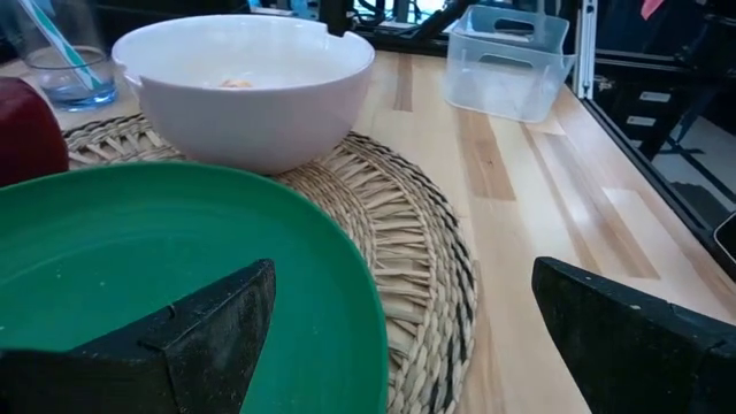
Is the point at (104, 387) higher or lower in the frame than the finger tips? In the frame, the point at (104, 387) appears lower than the finger tips.
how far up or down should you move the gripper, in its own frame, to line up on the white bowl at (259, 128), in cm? Move 2.5 centimeters up.
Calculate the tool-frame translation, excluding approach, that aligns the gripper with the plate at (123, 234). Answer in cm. Shift 16.5 centimeters left and 3.7 centimeters down.
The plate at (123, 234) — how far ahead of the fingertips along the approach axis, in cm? Around 11.4 centimeters to go.
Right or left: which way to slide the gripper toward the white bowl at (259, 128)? That's left.
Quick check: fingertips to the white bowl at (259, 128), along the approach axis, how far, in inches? 5.5 inches or so.
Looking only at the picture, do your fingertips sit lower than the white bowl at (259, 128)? Yes.
